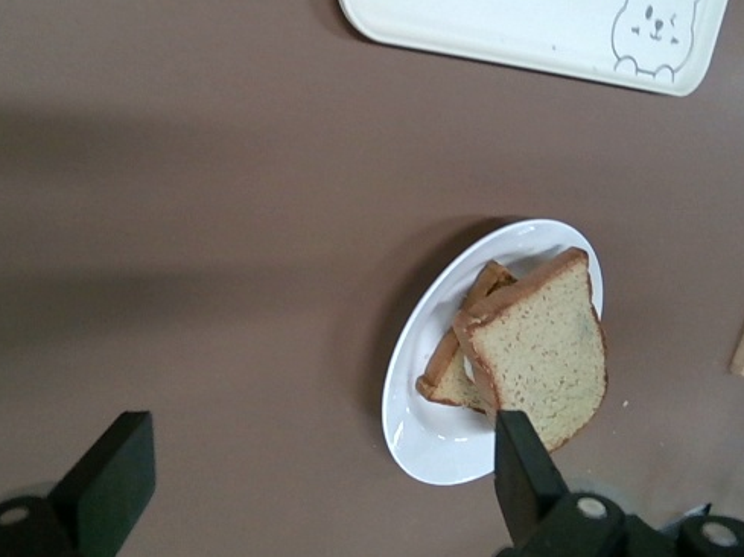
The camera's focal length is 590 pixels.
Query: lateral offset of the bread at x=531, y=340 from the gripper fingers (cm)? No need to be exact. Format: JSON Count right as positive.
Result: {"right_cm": 13}
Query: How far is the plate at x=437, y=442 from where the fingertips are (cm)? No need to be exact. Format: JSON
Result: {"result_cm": 33}
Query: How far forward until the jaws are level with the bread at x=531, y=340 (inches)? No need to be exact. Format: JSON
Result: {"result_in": 10}
